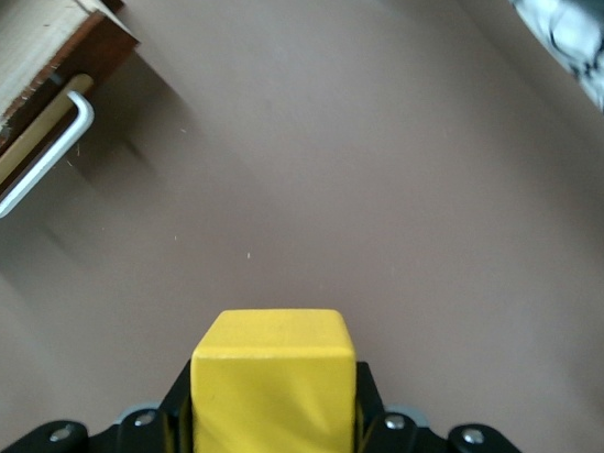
Work out how far pixel [178, 165] is from the camera's viewpoint. Give it in centimeters. Number only. -> 57.4
When you look at this photo, can you tell me which of the two, pixel [403, 79] or pixel [63, 87], is positioned farther away from the camera that took it? -> pixel [403, 79]
What distance separates pixel [330, 117] from pixel [250, 245] in centimeters? Number only. -> 20.0
How much more distant from the viewpoint is pixel [330, 117] than pixel [98, 51] in centimeters? Number only. -> 13.4
What's the range from the camera to pixel [155, 352] in centimeters? Number only. -> 59.5
